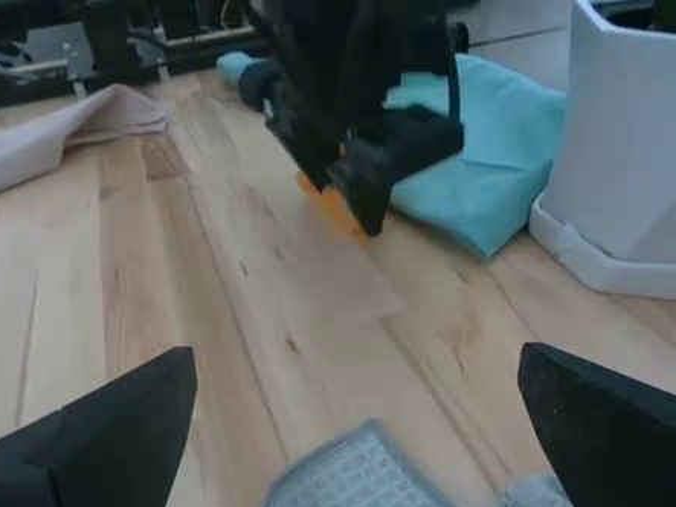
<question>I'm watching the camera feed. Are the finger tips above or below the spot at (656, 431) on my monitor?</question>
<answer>above</answer>
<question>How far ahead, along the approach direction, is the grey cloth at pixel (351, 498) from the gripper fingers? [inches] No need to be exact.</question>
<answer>2 inches</answer>
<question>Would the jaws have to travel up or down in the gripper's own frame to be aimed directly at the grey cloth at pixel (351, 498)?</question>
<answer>down</answer>
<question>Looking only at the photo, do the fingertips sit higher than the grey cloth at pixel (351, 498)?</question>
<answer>yes</answer>
